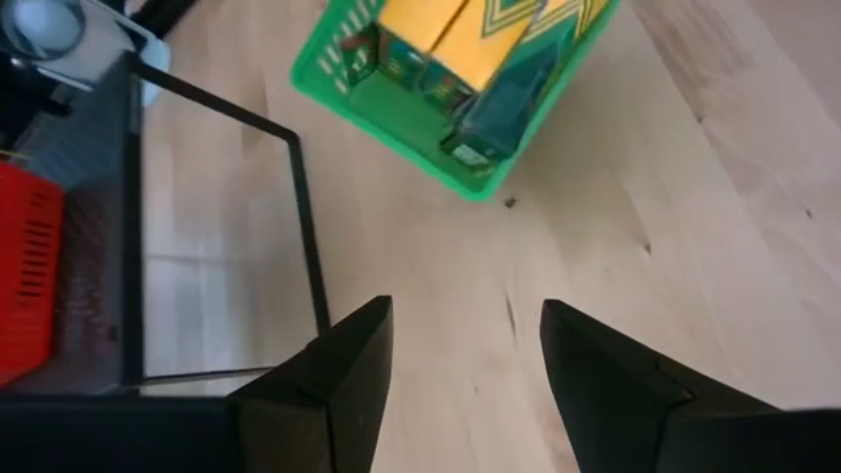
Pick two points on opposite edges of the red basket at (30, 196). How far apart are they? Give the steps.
True size ≈ 12.1 cm
Edges: (30, 175), (30, 369)
Apparent size = 369 - 175 = 194 px
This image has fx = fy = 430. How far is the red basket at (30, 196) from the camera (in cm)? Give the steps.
Depth = focal length · true size / apparent size = 430 · 12.1 / 194 = 26.8 cm
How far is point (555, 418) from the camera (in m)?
0.239
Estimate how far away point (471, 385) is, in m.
0.268
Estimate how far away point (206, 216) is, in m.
0.469
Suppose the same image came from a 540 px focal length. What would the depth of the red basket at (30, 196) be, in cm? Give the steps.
Depth = focal length · true size / apparent size = 540 · 12.1 / 194 = 33.7 cm
